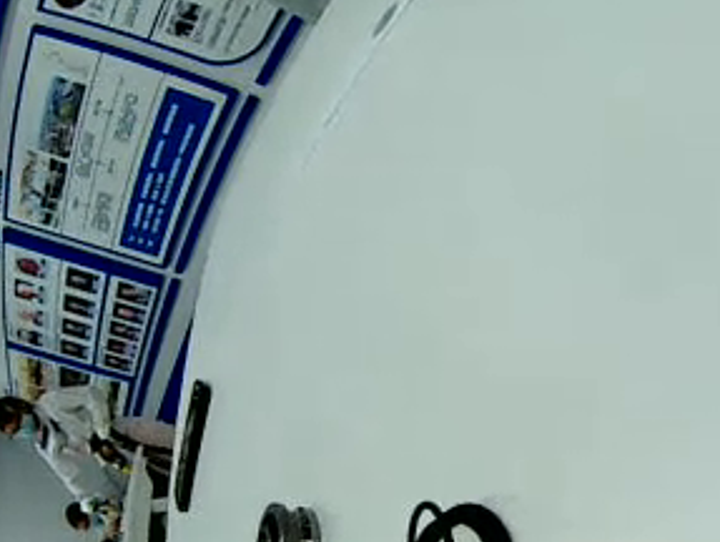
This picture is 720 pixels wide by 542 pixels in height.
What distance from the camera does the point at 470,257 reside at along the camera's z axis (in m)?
0.185

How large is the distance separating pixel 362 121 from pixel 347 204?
80mm

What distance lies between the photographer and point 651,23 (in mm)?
137

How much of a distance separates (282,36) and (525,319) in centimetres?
226.6

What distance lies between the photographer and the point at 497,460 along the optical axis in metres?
0.136

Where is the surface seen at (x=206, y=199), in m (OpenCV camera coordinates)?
(-0.801, -0.386, 2.684)

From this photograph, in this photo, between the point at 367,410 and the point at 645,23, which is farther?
the point at 367,410

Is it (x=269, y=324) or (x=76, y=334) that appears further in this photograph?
(x=76, y=334)

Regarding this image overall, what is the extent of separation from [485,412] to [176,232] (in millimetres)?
2859

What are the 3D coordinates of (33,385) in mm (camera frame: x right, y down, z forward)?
(-2614, 756, 3555)

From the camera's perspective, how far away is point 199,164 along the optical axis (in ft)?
8.303

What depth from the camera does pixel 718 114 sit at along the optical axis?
0.344ft

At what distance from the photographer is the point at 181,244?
2860 mm

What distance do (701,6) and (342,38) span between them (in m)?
0.554

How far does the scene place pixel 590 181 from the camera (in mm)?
141

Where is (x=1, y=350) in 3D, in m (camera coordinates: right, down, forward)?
(-2.698, 0.438, 3.262)

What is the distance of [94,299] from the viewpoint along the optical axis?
3.052m

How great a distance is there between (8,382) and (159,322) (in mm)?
1639

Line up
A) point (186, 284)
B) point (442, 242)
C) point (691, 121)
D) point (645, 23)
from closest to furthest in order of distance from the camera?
point (691, 121), point (645, 23), point (442, 242), point (186, 284)

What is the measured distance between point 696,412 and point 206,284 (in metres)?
0.975

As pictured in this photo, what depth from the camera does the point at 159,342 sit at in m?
3.376

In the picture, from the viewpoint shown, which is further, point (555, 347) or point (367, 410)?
point (367, 410)

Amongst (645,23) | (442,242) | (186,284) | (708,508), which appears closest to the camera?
(708,508)
